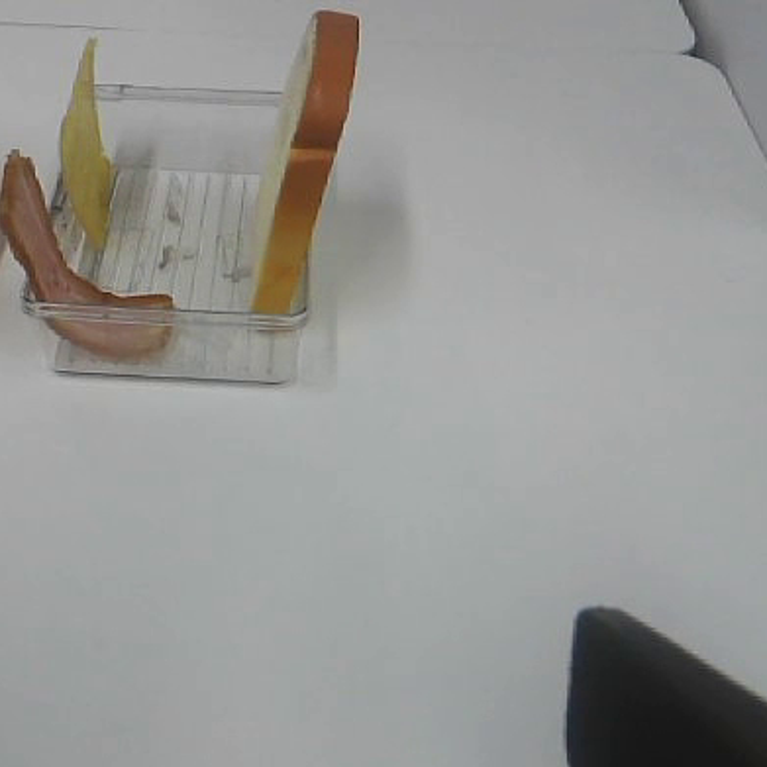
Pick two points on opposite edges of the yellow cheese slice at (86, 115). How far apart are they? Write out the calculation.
Real span ~ 10.3 cm
Edge pixels: (86, 42), (86, 236)
Apparent span = 236 - 42 = 194 px
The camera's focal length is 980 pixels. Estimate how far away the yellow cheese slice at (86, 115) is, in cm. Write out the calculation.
Distance from the camera = focal length * real span / apparent span = 980 * 10.3 / 194 = 52.0 cm
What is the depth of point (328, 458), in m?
0.45
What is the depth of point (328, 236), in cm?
55.4
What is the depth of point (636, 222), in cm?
56.3
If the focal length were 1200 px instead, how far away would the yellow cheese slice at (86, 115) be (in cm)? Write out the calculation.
Distance from the camera = focal length * real span / apparent span = 1200 * 10.3 / 194 = 63.7 cm
